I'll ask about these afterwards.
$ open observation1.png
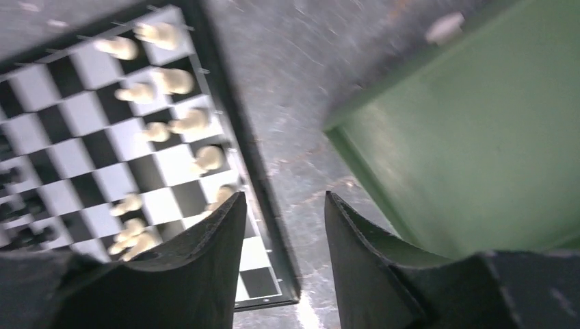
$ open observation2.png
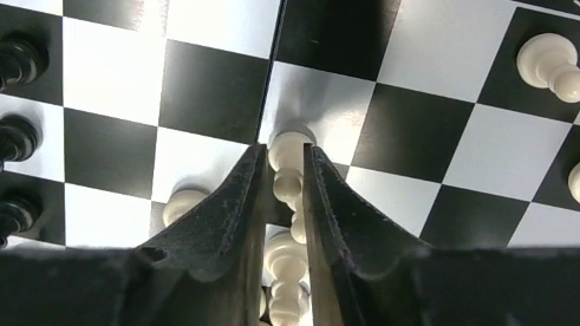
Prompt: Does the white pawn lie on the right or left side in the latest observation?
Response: right

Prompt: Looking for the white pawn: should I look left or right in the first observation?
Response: left

